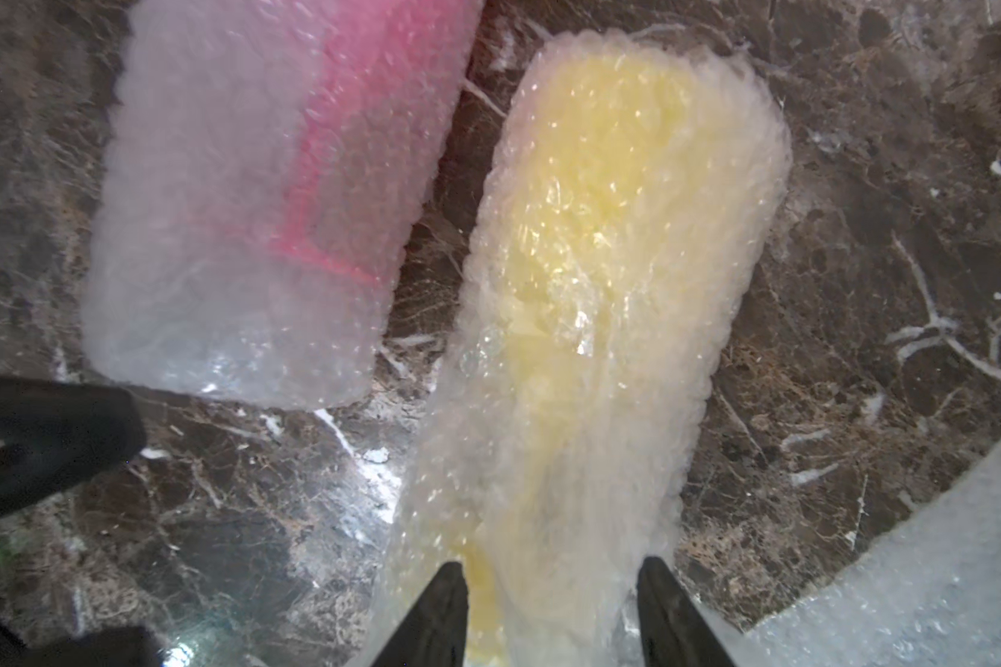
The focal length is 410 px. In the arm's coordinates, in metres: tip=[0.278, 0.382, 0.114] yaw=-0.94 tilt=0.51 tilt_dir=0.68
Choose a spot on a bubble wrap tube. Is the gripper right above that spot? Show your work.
Bubble wrap tube: pixel (282, 117)
Spot straight below the gripper: (558, 473)
Offset right in the picture ≈ -0.081 m
Offset up in the picture ≈ 0.116 m
Picture right, in the arm's axes = (cos(yaw), sin(yaw)) = (cos(-0.94), sin(-0.94)) = (0.590, -0.808)
Picture up, in the arm's axes = (-sin(yaw), cos(yaw)) = (0.808, 0.590)
Move = offset right × picture right + offset up × picture up = -0.081 × (0.590, -0.808) + 0.116 × (0.808, 0.590) = (0.046, 0.134) m
Target = tip + move = (0.278, 0.382) + (0.046, 0.134) = (0.324, 0.516) m
Length of the move = √(0.046² + 0.134²) = 0.142 m
Lined up (within 0.02 m)? 0.142 ≥ 0.02, so no
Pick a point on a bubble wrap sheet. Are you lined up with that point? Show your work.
Bubble wrap sheet: pixel (976, 618)
Spot straight below the gripper: (558, 473)
Offset right in the picture ≈ 0.191 m
Offset up in the picture ≈ -0.058 m
Picture right, in the arm's axes = (cos(yaw), sin(yaw)) = (cos(-0.94), sin(-0.94)) = (0.590, -0.808)
Picture up, in the arm's axes = (-sin(yaw), cos(yaw)) = (0.808, 0.590)
Move = offset right × picture right + offset up × picture up = 0.191 × (0.590, -0.808) + (-0.058) × (0.808, 0.590) = (0.066, -0.189) m
Target = tip + move = (0.278, 0.382) + (0.066, -0.189) = (0.344, 0.193) m
Length of the move = √(0.066² + (-0.189)²) = 0.200 m
Lined up (within 0.02 m)? 0.200 ≥ 0.02, so no
